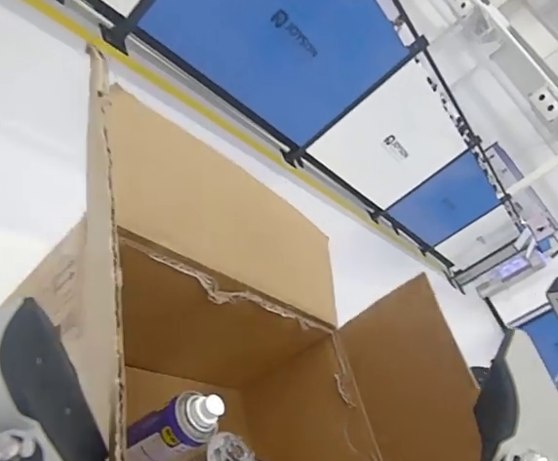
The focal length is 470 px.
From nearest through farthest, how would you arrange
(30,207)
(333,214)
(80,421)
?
(80,421) < (30,207) < (333,214)

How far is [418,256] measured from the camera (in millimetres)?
4569

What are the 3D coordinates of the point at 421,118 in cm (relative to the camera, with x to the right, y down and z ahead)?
(99.8, -76.8, 342.9)

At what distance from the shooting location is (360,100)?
313.5 centimetres

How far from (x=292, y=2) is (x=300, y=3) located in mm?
47

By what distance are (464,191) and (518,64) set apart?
243.0 cm

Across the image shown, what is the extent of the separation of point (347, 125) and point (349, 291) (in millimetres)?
1142

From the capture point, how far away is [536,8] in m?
5.786

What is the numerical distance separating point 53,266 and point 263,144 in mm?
2851

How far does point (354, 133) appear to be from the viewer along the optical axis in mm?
3335

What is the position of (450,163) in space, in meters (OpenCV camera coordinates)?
(1.369, -0.524, 3.871)

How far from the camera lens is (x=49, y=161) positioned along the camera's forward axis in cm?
157.2

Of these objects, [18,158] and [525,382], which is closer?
[525,382]

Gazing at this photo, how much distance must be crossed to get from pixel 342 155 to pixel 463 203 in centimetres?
154.3

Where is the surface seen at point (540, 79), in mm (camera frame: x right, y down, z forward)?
(3009, -1723, 5652)

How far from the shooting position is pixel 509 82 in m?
5.716

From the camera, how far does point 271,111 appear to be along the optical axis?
2968mm

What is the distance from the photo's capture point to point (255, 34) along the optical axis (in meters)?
2.588

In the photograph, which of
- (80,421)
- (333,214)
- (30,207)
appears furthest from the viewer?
(333,214)

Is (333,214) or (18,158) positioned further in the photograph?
(333,214)

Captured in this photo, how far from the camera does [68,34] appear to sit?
84.53 inches

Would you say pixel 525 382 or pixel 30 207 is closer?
pixel 525 382

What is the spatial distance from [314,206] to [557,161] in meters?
3.723
